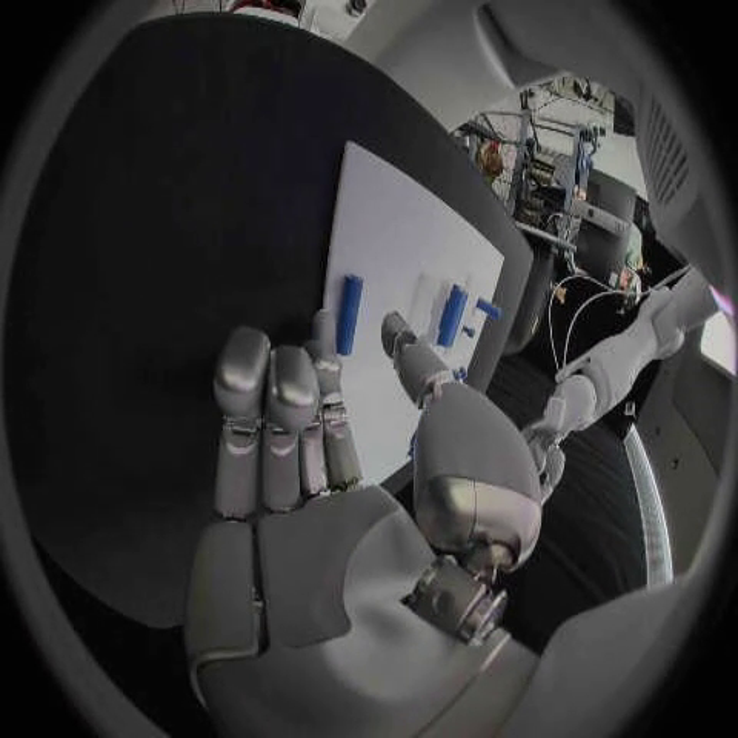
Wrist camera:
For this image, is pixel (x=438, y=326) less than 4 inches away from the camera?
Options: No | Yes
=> No
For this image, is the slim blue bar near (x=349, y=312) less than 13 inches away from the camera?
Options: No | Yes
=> Yes
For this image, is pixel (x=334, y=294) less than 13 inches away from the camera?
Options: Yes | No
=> Yes
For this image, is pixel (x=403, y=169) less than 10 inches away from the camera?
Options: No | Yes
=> Yes
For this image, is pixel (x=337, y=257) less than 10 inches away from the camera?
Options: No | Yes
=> Yes
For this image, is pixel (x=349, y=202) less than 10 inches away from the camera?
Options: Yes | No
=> Yes
